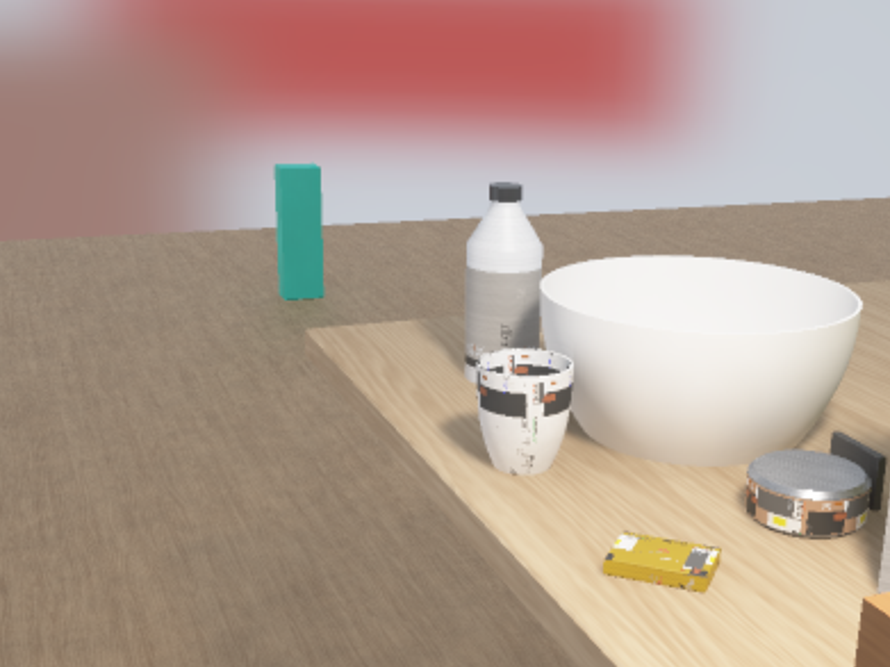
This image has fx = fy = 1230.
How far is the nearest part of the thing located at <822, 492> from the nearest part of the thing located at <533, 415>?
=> 14.0 cm
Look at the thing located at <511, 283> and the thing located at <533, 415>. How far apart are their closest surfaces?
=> 14.9 cm
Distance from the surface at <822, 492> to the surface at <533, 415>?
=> 21.3 cm
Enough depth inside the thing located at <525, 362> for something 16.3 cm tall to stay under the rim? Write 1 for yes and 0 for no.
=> 0
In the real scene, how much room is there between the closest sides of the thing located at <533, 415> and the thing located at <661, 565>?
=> 12.5 cm
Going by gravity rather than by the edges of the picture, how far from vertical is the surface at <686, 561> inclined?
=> 89 degrees
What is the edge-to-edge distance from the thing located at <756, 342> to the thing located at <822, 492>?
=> 3.4 cm
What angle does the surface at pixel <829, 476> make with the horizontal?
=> 0 degrees
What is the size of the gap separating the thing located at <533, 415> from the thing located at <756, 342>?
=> 0.8 cm
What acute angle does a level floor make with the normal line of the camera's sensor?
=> 16 degrees
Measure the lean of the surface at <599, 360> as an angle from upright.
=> 9 degrees
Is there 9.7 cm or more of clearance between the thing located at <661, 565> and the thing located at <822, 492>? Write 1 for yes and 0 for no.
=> 0
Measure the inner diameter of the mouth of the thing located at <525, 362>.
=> 6.8 cm
